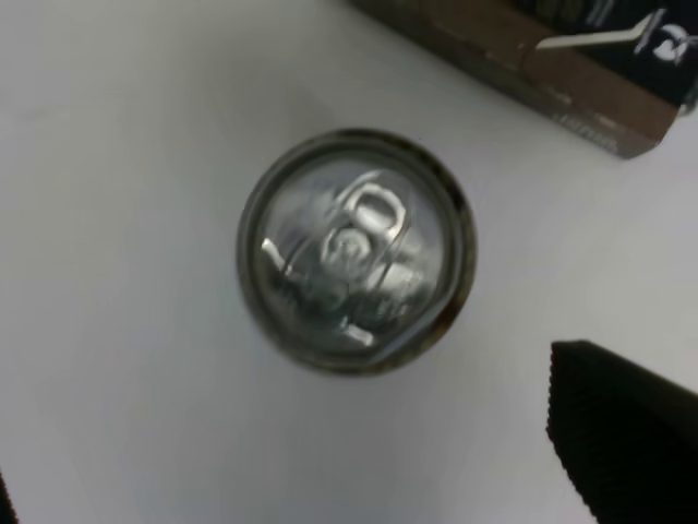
depth to the point at column 50, row 364: 11 in
sensor-to-point at column 502, row 209 distance: 11 in
range to the point at column 221, row 492: 11 in
lens-to-point at column 263, row 99 distance: 11 in
estimated depth of the point at column 248, row 385: 11 in
viewer distance to the point at column 86, row 354: 11 in
